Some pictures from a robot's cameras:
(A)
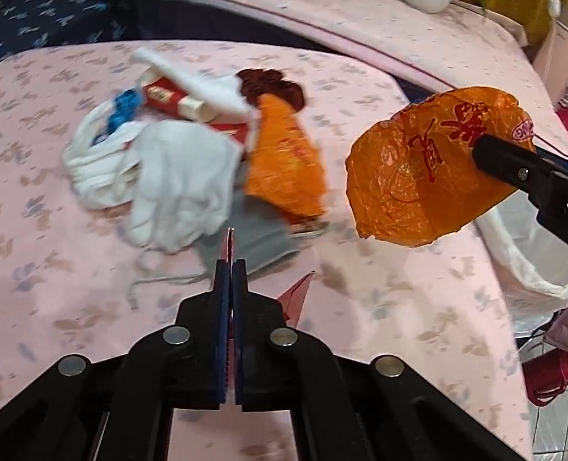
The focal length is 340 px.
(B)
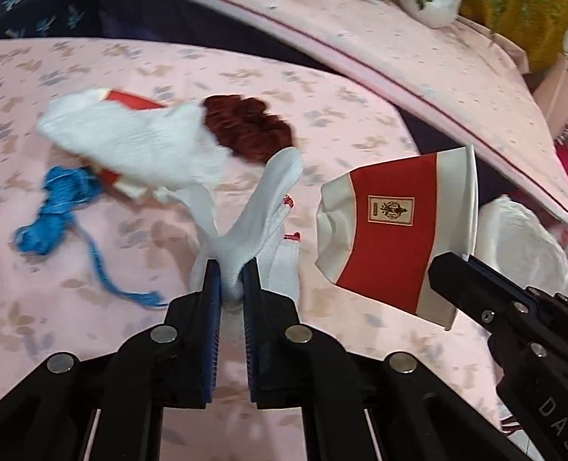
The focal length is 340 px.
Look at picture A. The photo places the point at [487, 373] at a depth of 25.5 cm.
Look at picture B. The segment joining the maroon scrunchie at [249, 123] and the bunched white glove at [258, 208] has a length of 16.8 cm.
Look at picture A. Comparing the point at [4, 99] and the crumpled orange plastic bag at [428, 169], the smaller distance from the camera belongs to the crumpled orange plastic bag at [428, 169].
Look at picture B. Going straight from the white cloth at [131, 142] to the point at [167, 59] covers 18.1 cm.
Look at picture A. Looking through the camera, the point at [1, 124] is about 29.6 cm away.
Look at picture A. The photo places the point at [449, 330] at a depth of 27.4 cm.
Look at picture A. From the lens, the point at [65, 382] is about 6.0 cm away.
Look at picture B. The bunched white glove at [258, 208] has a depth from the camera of 13.5 cm.
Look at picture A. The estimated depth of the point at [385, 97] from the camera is 45.6 cm.
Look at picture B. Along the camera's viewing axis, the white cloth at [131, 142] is 20.3 cm out.
